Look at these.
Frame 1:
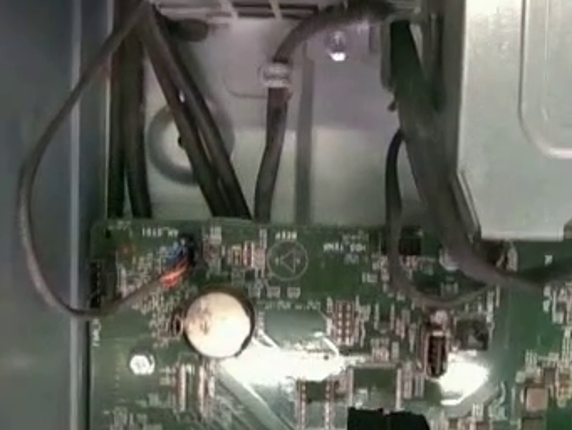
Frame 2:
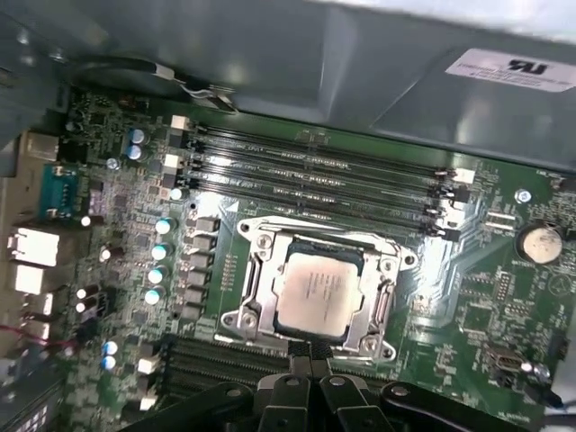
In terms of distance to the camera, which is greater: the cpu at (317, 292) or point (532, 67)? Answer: the cpu at (317, 292)
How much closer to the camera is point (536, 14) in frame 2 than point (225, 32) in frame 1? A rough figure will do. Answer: 168 mm
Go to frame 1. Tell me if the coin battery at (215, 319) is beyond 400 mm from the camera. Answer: no
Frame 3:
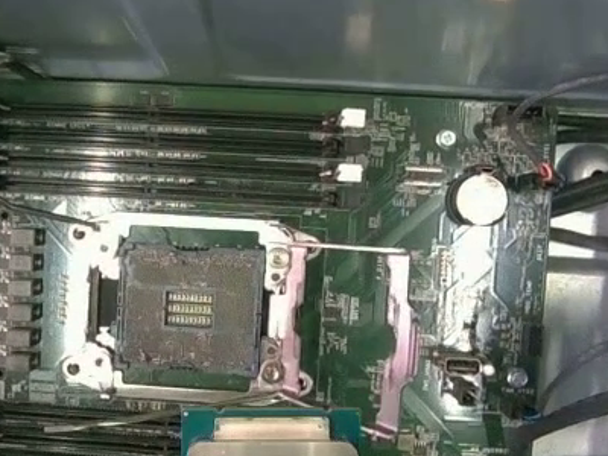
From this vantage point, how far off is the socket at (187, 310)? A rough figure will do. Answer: 242 mm
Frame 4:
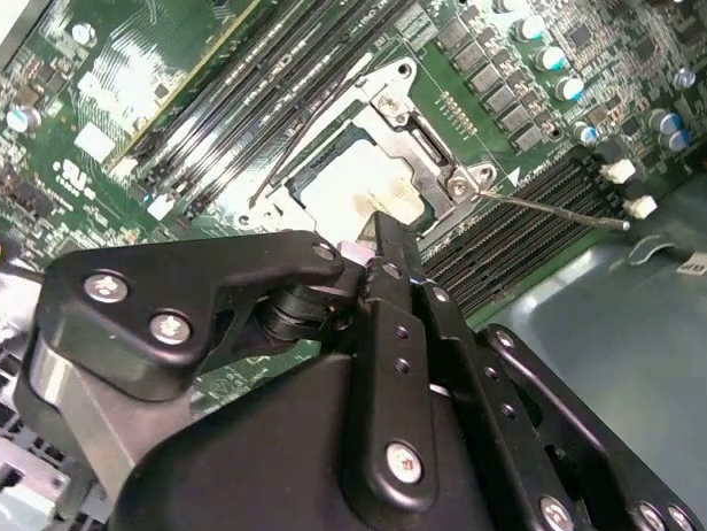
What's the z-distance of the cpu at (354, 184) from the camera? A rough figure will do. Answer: 195 mm
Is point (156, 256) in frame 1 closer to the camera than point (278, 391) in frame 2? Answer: no
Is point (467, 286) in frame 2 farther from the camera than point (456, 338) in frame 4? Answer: yes
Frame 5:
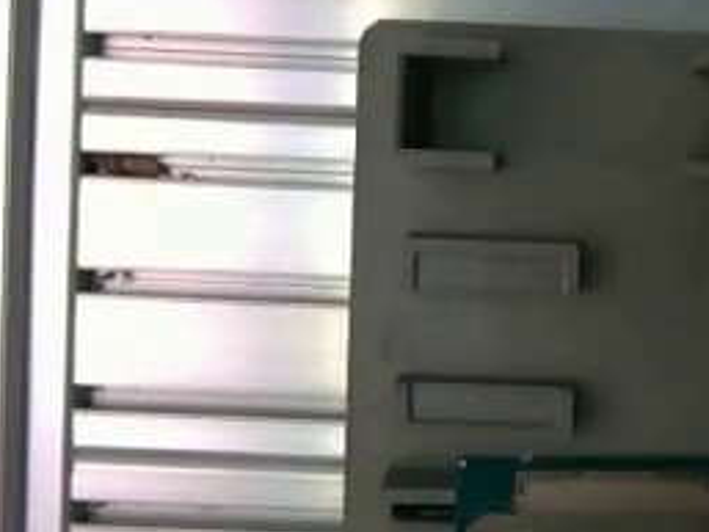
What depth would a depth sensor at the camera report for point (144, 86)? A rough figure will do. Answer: 381 mm
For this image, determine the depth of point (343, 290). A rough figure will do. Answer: 377 mm
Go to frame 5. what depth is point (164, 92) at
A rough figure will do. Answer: 380 mm
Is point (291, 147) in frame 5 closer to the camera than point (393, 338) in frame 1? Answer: no
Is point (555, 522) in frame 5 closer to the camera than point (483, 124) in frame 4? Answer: yes
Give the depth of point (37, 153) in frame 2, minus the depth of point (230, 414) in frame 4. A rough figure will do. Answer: 117 mm
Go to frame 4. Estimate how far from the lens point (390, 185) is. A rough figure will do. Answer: 196 mm
